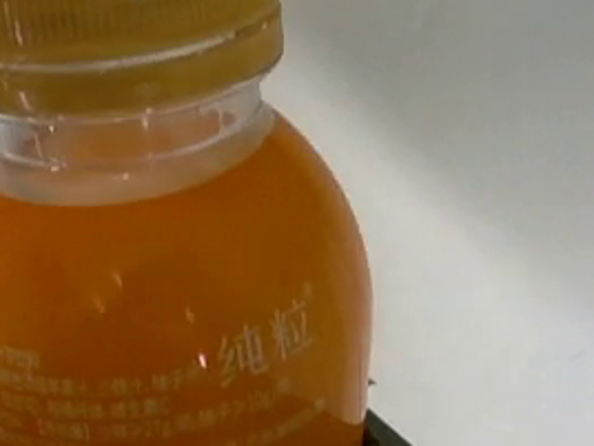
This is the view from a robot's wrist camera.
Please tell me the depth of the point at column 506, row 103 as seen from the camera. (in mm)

206 mm

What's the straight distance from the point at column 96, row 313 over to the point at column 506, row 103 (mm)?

135 mm

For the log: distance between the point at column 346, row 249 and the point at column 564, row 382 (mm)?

163 mm

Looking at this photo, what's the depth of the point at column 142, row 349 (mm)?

96 mm

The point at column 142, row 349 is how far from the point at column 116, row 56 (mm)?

32 mm

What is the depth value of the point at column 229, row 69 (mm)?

99 mm

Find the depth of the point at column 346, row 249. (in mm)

114 mm

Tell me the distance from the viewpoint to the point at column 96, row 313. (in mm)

95 mm

